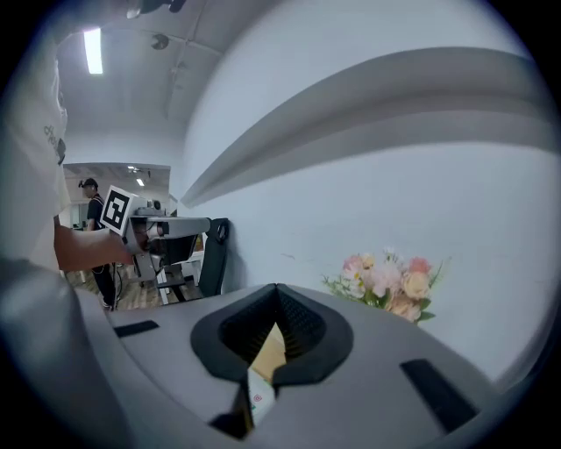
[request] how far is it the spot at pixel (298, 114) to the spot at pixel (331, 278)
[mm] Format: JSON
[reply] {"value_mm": 567}
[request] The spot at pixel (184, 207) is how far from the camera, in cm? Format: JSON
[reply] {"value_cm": 212.6}
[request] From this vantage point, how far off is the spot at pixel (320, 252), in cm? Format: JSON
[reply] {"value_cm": 45.0}
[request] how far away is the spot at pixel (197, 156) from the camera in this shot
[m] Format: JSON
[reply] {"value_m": 1.017}
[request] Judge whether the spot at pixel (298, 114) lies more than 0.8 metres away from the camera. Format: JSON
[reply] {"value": false}
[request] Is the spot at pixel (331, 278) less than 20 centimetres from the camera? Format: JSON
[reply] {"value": false}
